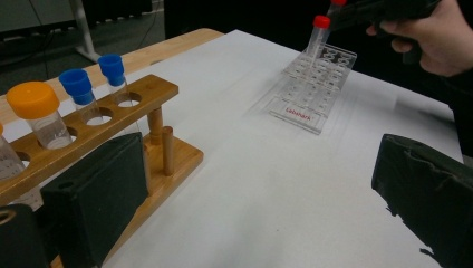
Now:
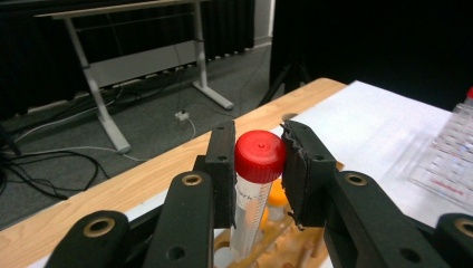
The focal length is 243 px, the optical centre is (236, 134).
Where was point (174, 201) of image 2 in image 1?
on the gripper
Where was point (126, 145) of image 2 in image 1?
out of view
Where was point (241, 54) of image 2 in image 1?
[138, 18]
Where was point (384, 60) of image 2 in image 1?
[272, 21]
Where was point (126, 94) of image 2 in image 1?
out of view
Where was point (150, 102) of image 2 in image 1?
[12, 71]
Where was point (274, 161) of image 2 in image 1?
moved
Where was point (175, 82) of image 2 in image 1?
[51, 47]
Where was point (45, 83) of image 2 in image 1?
out of view
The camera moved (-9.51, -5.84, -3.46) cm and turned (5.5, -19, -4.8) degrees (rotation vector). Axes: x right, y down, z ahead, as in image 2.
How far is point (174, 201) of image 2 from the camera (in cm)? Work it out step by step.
Same point in image 1: it moves with the camera, so can't triangulate
Estimated depth: about 6.1 cm
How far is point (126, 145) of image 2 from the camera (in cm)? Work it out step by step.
Same point in image 1: out of view, so can't triangulate
Estimated depth: about 137.3 cm
